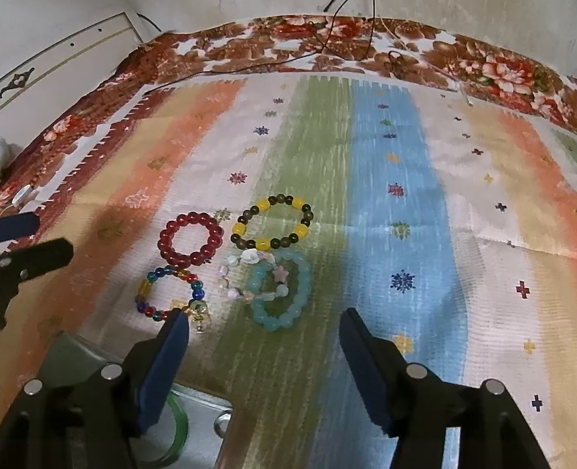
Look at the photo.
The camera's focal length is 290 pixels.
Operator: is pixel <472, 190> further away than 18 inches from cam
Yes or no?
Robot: no
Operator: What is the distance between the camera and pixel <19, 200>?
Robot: 36.3 centimetres
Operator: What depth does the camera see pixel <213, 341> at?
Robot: 21.8 centimetres
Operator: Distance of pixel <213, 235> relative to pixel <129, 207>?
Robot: 13.8 centimetres
